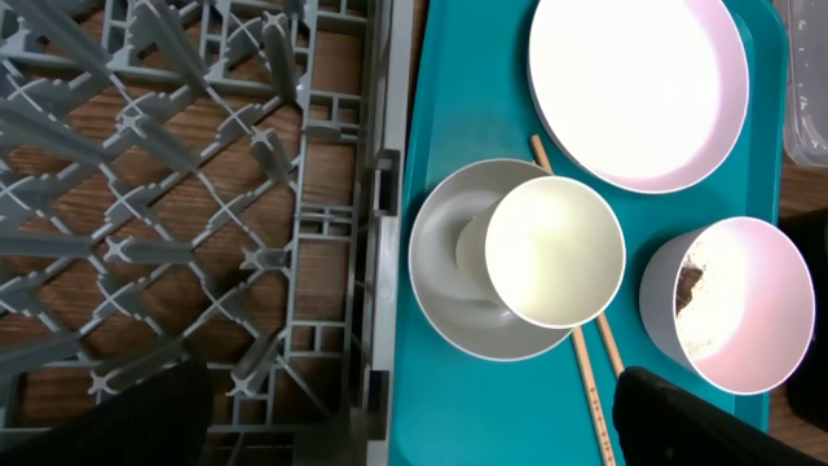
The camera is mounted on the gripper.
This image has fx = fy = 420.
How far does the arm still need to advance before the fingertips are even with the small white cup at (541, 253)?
122 millimeters
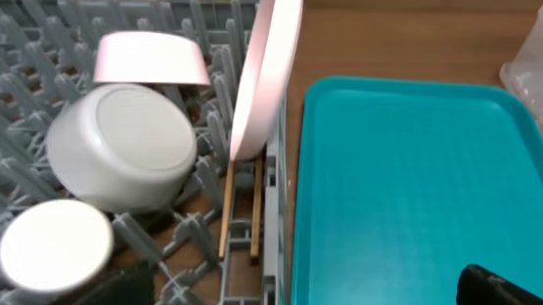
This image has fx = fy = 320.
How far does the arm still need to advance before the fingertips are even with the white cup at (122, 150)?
149 millimeters
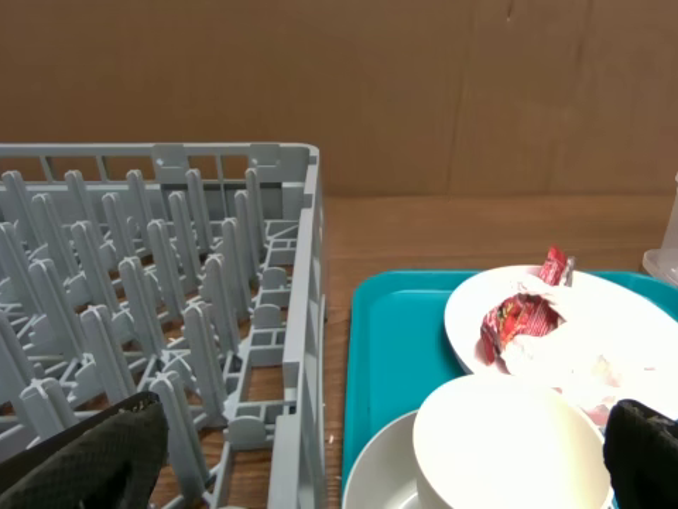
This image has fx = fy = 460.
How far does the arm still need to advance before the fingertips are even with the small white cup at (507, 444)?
68 millimeters
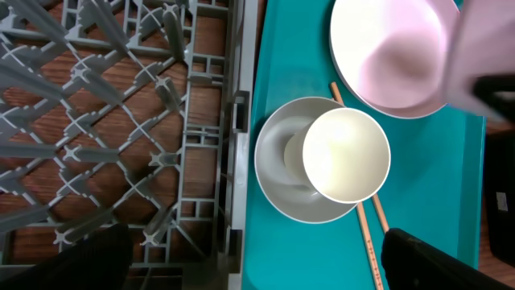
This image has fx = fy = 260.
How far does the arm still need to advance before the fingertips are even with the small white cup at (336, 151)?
121 millimeters
